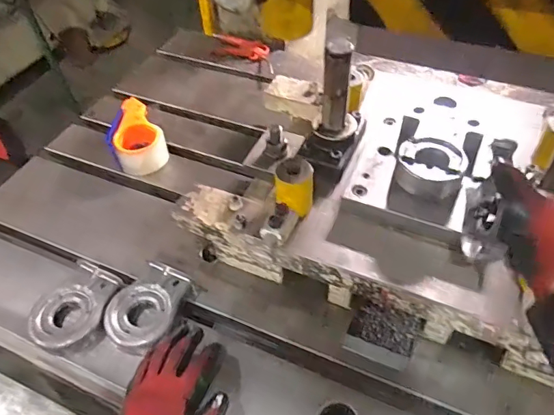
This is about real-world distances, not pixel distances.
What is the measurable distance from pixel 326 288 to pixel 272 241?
0.404 ft

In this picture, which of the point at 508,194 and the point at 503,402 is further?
the point at 503,402

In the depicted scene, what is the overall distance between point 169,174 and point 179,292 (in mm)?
290

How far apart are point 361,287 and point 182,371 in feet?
0.794

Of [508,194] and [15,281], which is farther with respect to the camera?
[15,281]

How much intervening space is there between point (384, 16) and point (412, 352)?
0.427 meters

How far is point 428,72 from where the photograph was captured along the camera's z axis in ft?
4.763

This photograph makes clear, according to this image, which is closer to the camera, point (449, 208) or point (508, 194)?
point (508, 194)

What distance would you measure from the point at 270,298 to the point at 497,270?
31.2 cm

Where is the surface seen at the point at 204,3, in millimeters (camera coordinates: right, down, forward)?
(-220, -619, 1349)

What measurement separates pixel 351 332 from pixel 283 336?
9.4 cm

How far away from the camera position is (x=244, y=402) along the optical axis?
0.576m

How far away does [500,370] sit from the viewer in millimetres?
574

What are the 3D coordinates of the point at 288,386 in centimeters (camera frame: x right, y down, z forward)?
(1.5, 23.0, 58.7)

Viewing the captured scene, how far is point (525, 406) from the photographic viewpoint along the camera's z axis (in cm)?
53.7

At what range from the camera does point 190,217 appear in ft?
2.169

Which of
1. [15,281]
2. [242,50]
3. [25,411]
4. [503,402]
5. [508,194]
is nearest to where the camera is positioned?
[508,194]

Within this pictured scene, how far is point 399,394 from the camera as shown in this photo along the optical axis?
0.576 meters

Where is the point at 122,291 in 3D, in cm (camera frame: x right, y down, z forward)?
(-22.1, 12.1, 65.7)

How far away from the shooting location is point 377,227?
23.59 inches

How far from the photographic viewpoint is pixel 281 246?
1.960 feet

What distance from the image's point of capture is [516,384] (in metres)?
0.557

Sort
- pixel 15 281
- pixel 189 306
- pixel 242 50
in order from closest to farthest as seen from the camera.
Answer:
1. pixel 189 306
2. pixel 15 281
3. pixel 242 50
